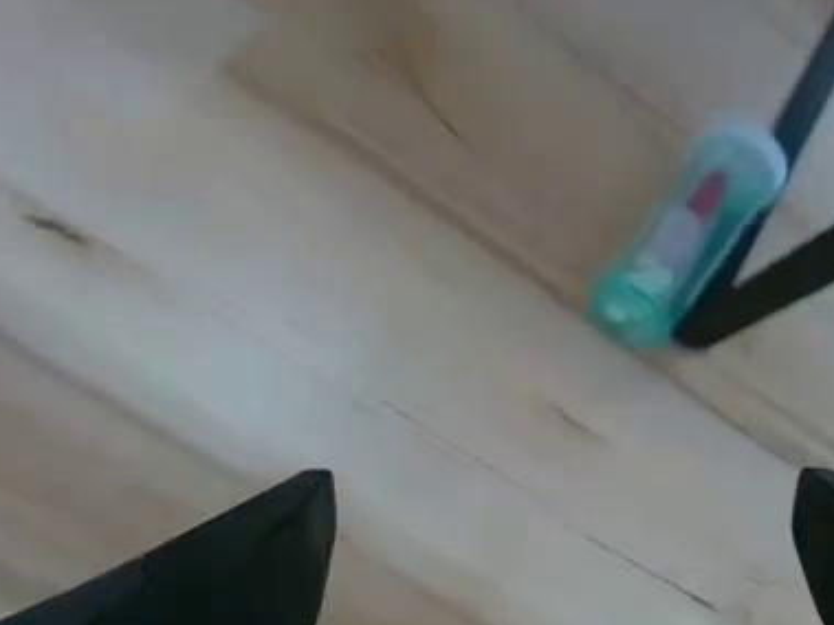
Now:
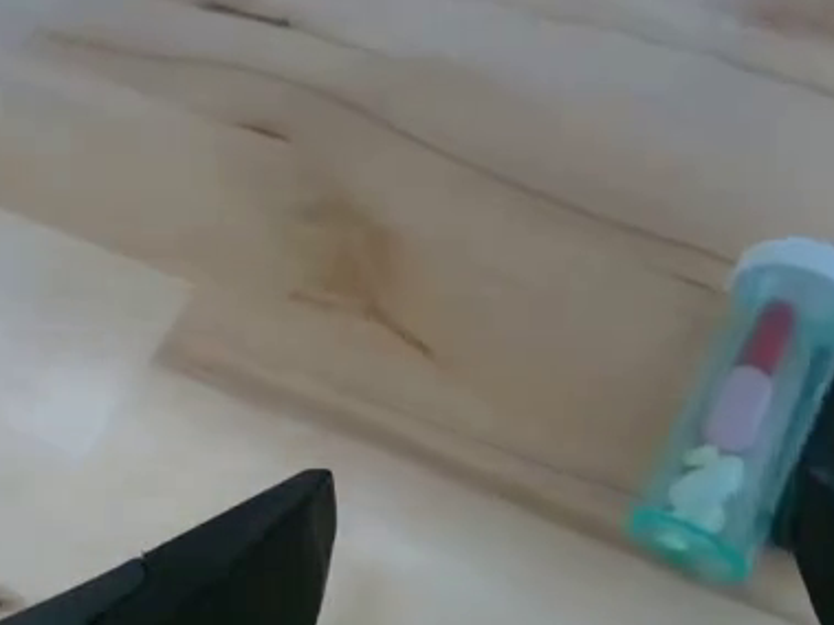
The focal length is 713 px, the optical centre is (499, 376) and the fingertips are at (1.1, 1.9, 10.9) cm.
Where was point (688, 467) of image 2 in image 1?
[636, 267]
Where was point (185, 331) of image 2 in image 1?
[252, 57]
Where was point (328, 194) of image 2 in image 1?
out of view
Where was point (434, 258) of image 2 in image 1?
[467, 56]
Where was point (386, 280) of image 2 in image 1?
[426, 61]
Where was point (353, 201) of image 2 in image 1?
out of view
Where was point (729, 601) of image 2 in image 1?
[642, 363]
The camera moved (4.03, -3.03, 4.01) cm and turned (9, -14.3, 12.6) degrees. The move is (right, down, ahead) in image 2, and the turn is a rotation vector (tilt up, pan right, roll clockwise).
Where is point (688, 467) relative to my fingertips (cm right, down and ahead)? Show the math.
Match in image 1: (636, 267)
Lens distortion: small
Corrected for the turn = (636, 267) rotated by (-9, 14.3, -12.6) degrees = (812, 326)
Shift in y = 326 - 467 = -141 px
Pixels from centre = 326 - 376 = -50 px
Depth = (focal length * move down - pixels from centre * move ahead) / shift = (713 * (-3.03) - (-50) * 4.01) / (-141) = (-2160.39 - (-200.5)) / (-141) = -1959.89 / (-141) = 13.9 cm
Right of the camera = (x - centre x) * depth / focal length = (688 - 499) * 13.9 / 713 = 3.7 cm
Down from the camera = (y - centre y) * depth / focal length = (467 - 376) * 13.9 / 713 = 1.8 cm
From the fingertips = (right, down, depth) - fingertips = (3.7, 1.8, 13.9) - (1.1, 1.9, 10.9) = (2.6, -0.1, 3.0) cm
Would closing now pinch that exact spot? no
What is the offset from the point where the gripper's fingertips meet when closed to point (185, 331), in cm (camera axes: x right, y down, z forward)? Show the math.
Match in image 1: (252, 57)
Lens distortion: small
Corrected for the turn = (252, 57) rotated by (-9, 14.3, -12.6) degrees = (401, 233)
Shift in x = 401 - 185 = 216 px
Pixels from centre = 401 - 499 = -98 px
Depth = (focal length * move right - pixels from centre * move ahead) / shift = (713 * 4.03 - (-98) * 4.01) / 216 = (2873.39 - (-392.98)) / 216 = 3266.37 / 216 = 15.1 cm
Right of the camera = (x - centre x) * depth / focal length = (185 - 499) * 15.1 / 713 = -6.6 cm
Down from the camera = (y - centre y) * depth / focal length = (331 - 376) * 15.1 / 713 = -1.0 cm
From the fingertips = (right, down, depth) - fingertips = (-6.6, -1.0, 15.1) - (1.1, 1.9, 10.9) = (-7.7, -2.9, 4.2) cm
Would closing now pinch that exact spot? no
